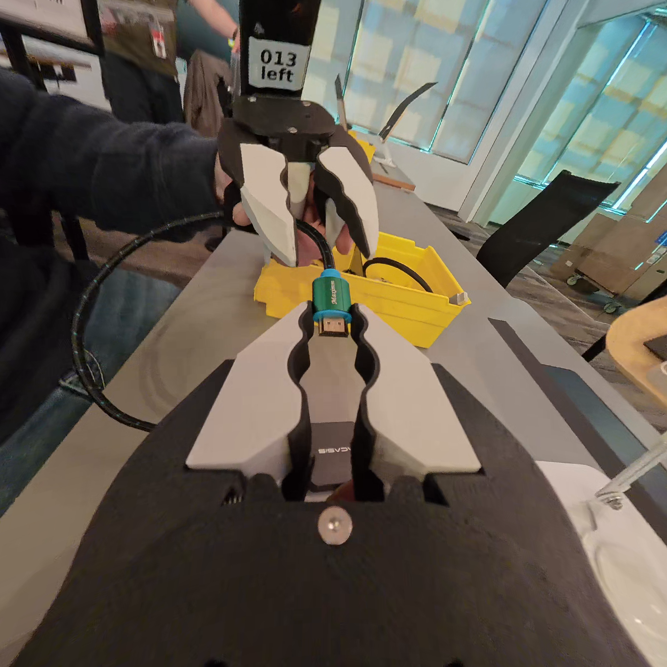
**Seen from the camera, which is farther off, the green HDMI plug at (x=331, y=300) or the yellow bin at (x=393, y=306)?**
the yellow bin

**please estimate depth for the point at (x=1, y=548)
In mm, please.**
174 mm

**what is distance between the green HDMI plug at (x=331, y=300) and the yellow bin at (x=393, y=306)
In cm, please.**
27.6 cm

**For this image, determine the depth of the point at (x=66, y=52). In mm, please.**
2817 mm

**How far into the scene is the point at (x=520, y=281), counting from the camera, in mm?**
3059 mm

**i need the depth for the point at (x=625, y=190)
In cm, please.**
441.1 cm

